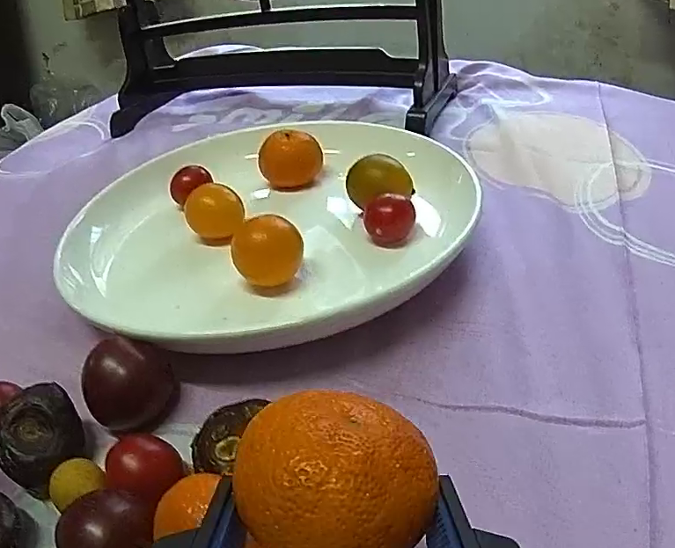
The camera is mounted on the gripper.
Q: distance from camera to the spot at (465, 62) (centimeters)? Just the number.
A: 60.6
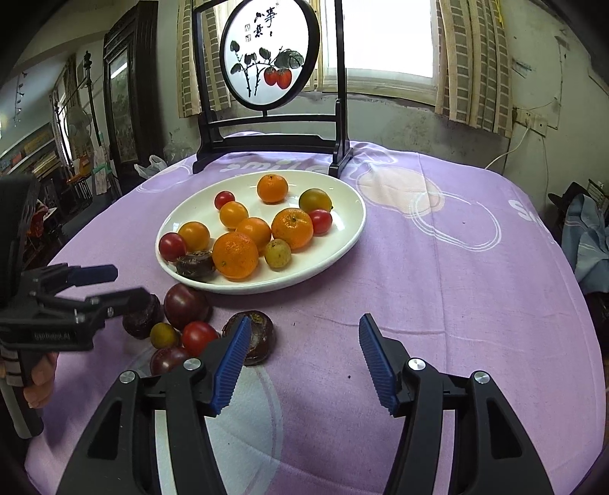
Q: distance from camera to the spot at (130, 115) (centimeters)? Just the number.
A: 99.6
